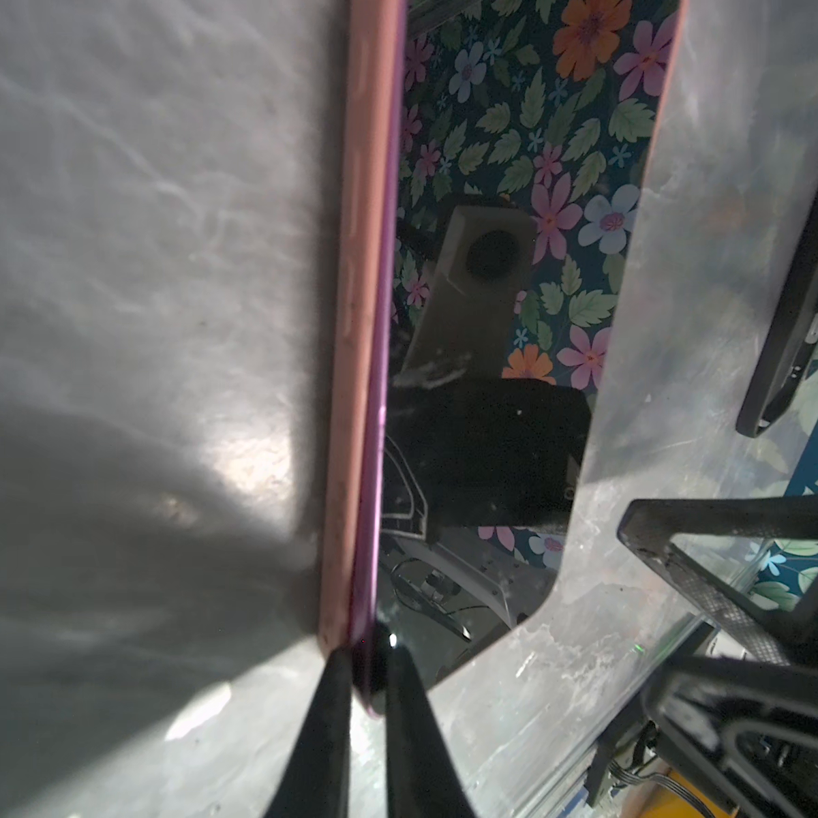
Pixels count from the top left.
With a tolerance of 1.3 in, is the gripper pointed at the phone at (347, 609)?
Yes
